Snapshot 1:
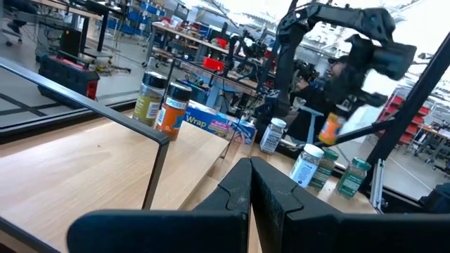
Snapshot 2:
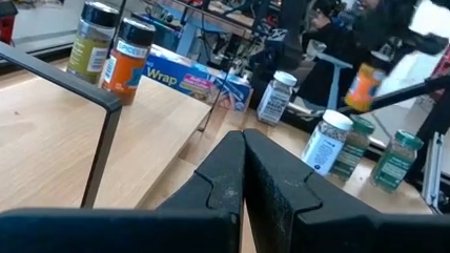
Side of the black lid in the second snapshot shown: left.
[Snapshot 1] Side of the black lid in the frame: left.
